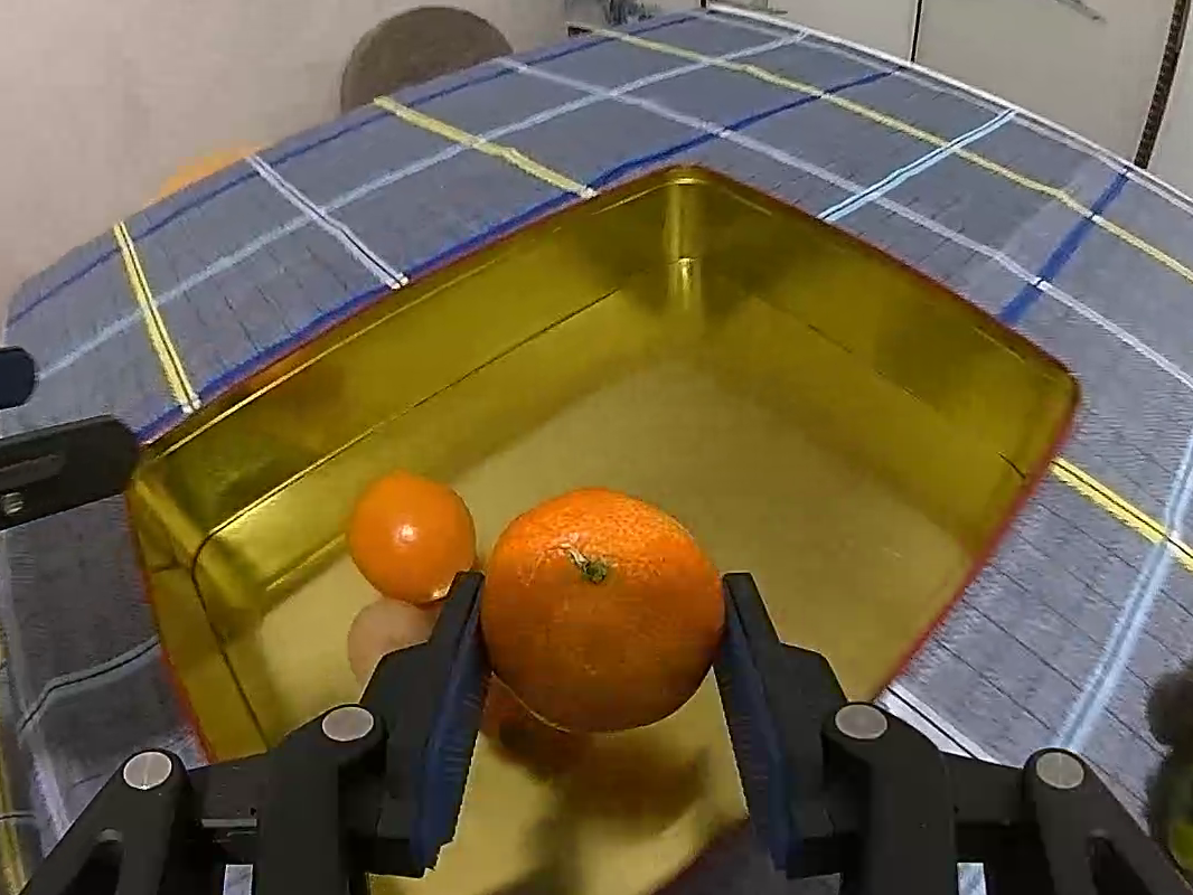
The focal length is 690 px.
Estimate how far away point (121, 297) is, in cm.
32.5
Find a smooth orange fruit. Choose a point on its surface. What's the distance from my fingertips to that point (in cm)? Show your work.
Where the fingertips would meet: pixel (605, 604), depth: about 12.9 cm
Smooth orange fruit: pixel (603, 606), depth: about 10.0 cm
Forward = object depth - fingertip depth = 10.0 - 12.9 = -2.9 cm
Right of the fingertips: about -0.1 cm
Down from the fingertips: about -0.8 cm
Distance = sqrt(forward^2 + right^2 + down^2) = sqrt((-2.9)^2 + (-0.1)^2 + (-0.8)^2) = 3.0 cm
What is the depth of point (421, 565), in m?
0.172
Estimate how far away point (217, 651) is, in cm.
17.2
